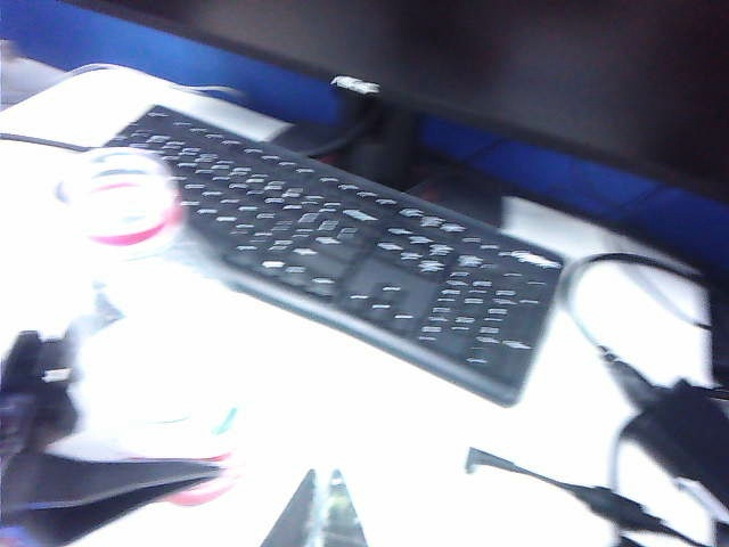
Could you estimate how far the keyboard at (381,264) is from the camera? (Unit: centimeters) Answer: 42.2 cm
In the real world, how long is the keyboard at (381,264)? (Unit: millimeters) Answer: 337 mm
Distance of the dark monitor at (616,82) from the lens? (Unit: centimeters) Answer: 31.6 cm
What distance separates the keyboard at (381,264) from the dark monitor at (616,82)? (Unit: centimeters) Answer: 20.7 cm
